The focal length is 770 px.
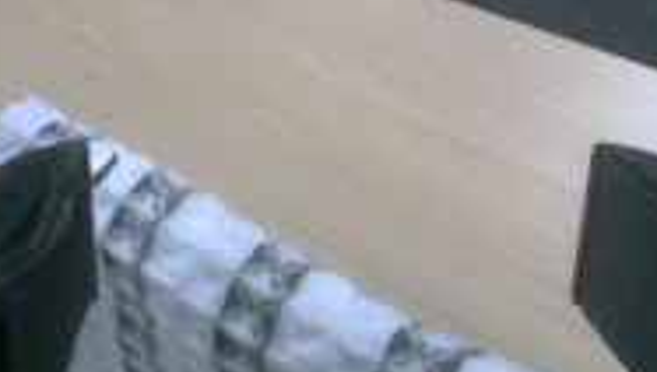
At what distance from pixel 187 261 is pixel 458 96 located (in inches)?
13.47

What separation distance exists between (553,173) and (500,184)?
0.099 ft

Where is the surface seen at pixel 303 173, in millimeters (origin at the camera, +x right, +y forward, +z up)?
(-15, 435, 7)

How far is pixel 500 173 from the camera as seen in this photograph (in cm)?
43.0

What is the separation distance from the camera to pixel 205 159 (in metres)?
0.446

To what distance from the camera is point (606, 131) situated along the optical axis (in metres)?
0.449

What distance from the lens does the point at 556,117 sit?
458mm

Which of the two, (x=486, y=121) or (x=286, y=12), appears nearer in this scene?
(x=486, y=121)

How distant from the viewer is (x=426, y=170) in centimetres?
43.5

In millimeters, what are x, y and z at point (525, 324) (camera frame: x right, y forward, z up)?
(90, 368, -64)

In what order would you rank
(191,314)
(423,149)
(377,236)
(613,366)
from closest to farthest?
(191,314)
(613,366)
(377,236)
(423,149)

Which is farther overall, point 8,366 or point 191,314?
point 191,314

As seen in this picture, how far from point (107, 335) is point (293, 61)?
336 mm

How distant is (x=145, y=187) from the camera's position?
6.53 inches

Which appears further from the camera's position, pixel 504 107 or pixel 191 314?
pixel 504 107

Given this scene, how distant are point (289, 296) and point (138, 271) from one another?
0.122 feet

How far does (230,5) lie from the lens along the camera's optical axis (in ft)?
1.796

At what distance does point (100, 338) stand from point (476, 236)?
24.9cm

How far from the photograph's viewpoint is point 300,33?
0.523 metres

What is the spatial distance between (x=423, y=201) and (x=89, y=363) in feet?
0.808

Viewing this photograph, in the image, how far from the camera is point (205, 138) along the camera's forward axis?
1.503 feet

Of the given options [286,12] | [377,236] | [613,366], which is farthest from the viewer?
[286,12]

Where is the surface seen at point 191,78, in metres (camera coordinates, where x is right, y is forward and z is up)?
(-0.091, 0.495, 0.071)
